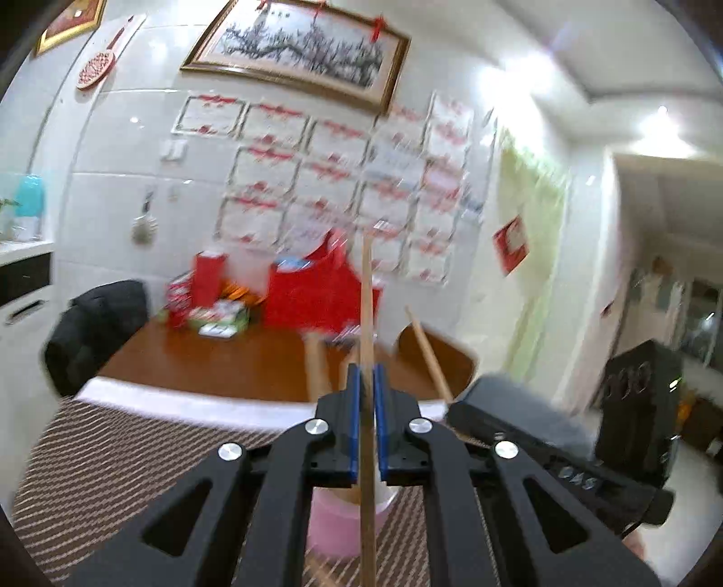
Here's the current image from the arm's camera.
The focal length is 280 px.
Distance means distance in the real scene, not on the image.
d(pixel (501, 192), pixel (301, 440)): 68.1 in
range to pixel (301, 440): 2.8 in
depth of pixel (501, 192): 55.9 in
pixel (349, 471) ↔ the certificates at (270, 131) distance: 45.6 in
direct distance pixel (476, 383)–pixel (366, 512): 29.0 in
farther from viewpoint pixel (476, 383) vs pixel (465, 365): pixel (465, 365)
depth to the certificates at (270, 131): 35.5 in
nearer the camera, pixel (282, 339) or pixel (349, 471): pixel (349, 471)
